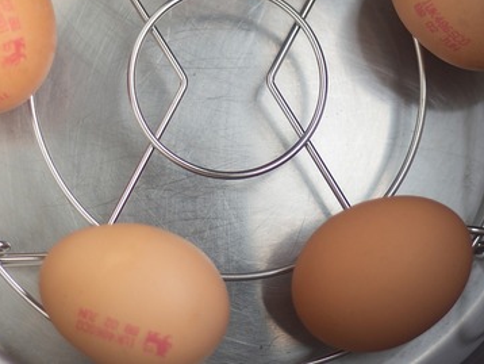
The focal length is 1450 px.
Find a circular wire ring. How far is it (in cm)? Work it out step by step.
Location: (298, 23)
Opposite edges: (134, 42), (321, 117)
Size in the image = sqrt((321 - 134)**2 + (117 - 42)**2) = 201 px
Actual size ~ 6.8 cm
Depth = focal length * actual size / size in the image = 1450 * 6.8 / 201 = 49.1 cm
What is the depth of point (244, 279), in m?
0.486
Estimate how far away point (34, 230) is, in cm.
49.0
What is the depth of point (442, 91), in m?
0.518
